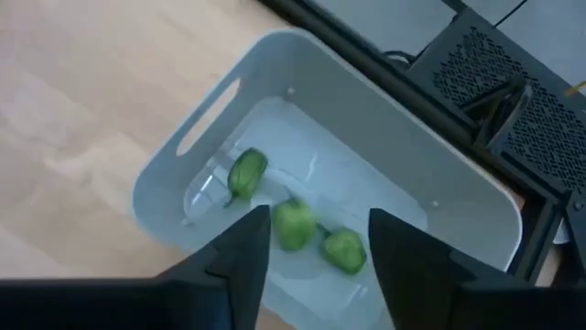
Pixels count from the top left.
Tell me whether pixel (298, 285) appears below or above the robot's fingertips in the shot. below
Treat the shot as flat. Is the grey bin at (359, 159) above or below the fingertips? above
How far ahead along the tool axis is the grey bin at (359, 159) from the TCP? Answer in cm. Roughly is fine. 14 centimetres
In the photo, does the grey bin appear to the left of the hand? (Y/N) N
